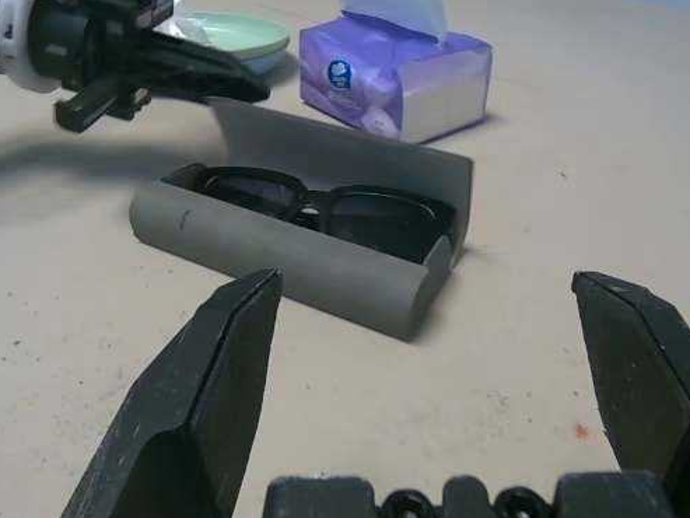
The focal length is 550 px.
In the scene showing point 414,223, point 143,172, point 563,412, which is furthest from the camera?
point 143,172

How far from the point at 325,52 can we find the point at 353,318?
0.24 m

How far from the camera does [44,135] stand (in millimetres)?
379

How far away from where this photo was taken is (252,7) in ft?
2.44

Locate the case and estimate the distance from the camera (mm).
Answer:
(293, 263), 245 mm

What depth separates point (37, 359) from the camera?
21.4 cm

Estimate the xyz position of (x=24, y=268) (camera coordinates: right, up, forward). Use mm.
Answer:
(-147, -4, 259)

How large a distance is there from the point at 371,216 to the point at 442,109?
0.523 feet

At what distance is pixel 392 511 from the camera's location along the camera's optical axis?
6.1 centimetres

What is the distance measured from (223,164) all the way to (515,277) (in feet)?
0.64

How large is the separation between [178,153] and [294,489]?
334 mm

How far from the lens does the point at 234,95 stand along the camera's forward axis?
322mm

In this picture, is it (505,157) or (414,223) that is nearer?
(414,223)

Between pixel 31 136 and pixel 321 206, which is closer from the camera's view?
pixel 321 206

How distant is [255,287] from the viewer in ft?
0.36

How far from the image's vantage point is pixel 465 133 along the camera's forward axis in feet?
1.38

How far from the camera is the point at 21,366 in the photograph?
21.1 cm

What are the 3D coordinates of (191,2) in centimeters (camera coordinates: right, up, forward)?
(-21.1, 35.3, 75.1)
